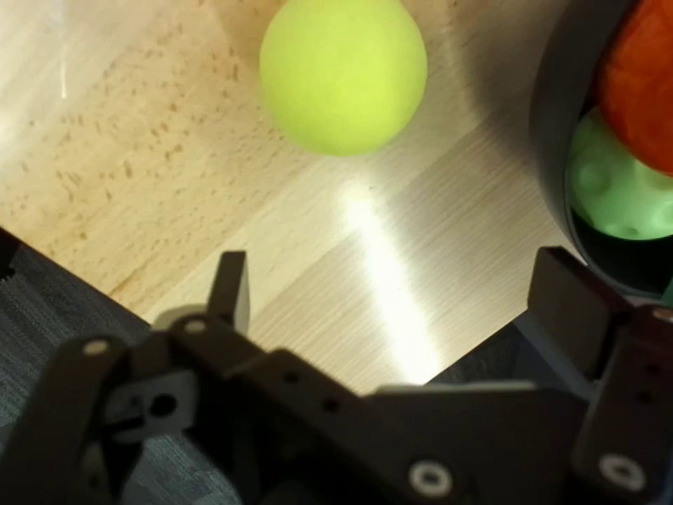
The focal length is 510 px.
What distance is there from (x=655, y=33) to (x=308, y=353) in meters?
0.212

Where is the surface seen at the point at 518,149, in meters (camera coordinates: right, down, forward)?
(0.089, -0.051, 0.255)

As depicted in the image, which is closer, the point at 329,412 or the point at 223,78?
the point at 329,412

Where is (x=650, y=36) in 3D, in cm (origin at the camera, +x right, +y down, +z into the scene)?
(9.3, -6.4, 15.7)

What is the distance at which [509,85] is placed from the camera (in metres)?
0.237

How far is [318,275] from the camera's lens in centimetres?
26.6

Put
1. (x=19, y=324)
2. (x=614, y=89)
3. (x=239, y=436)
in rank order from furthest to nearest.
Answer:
(x=19, y=324), (x=614, y=89), (x=239, y=436)

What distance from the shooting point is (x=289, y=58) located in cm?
16.2

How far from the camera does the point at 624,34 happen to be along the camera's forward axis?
0.165m

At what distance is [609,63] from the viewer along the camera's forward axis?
172 mm

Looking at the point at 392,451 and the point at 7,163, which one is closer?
the point at 392,451

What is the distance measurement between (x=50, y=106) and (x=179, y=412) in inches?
5.82

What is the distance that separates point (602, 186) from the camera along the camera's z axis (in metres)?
0.208

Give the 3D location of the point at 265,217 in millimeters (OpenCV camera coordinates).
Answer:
(-34, -16, 241)

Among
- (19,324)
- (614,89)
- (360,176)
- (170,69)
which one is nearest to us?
(614,89)

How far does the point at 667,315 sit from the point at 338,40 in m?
0.114

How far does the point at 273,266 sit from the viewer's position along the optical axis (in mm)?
256

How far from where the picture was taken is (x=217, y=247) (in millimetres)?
243

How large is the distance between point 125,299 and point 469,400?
197 millimetres

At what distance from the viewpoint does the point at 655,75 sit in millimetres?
159

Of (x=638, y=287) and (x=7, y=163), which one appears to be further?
(x=638, y=287)

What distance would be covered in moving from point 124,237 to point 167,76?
0.245ft

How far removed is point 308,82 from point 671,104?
11.0 centimetres
